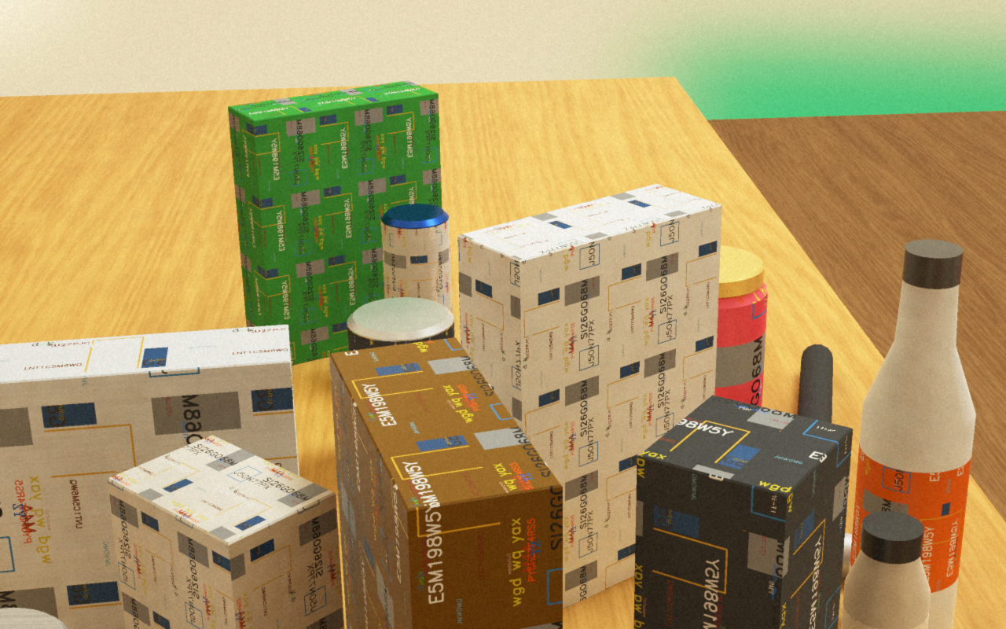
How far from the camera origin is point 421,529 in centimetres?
60.0

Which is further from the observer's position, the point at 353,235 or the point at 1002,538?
the point at 353,235

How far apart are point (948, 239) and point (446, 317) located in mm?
3360

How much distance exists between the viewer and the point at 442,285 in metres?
1.188

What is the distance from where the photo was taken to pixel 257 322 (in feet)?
4.086

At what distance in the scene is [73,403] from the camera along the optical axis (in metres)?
0.811

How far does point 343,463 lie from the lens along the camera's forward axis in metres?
0.742

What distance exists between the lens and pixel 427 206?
47.12 inches

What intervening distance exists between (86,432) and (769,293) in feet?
2.414

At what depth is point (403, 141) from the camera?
48.46 inches

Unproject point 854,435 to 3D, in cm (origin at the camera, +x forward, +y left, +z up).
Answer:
(110.7, -25.7, -8.9)

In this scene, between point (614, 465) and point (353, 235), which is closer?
point (614, 465)

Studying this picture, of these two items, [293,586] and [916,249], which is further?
[916,249]

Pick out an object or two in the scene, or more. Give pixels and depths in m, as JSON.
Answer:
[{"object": "bottle", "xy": [887, 575], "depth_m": 0.747}]

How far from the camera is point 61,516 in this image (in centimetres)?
83.3

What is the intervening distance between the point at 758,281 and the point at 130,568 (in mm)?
504

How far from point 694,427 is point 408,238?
1.736ft

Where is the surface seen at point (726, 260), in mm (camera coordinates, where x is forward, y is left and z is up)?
(1073, -159, 38)
